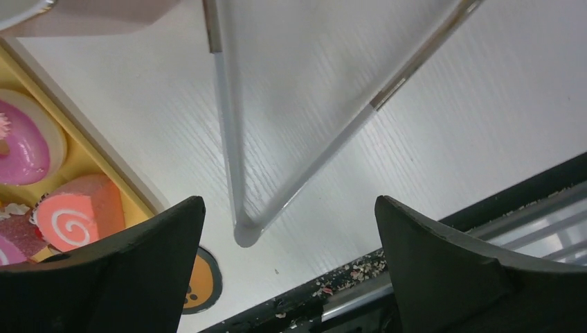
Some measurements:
I'd like the distance from the camera to pixel x=267, y=291. Measure in cm. Say it as you would aloud.
Twenty-nine centimetres

What depth does the camera see pixel x=357, y=73 at in cm? Say it as you would aloud.
Twenty-one centimetres

how far away is pixel x=79, y=199 from pixel x=357, y=73
Measure in cm. Say it as you would aloud.
Twenty-two centimetres

Camera-to-pixel x=187, y=16 range in cm? Say it as you would aloud.
Twenty centimetres

Estimate how far pixel x=267, y=291 lies from pixel x=289, y=315 in the physical scene. Measure in cm. Say it as you would aloud.
Five centimetres

Can you tell how far pixel x=289, y=315 is from the camera in cm? Say it as you would aloud.
Thirty-one centimetres

Need depth of pixel x=41, y=140 from the camera. Measure in cm. Say it as you would aloud.
Twenty centimetres

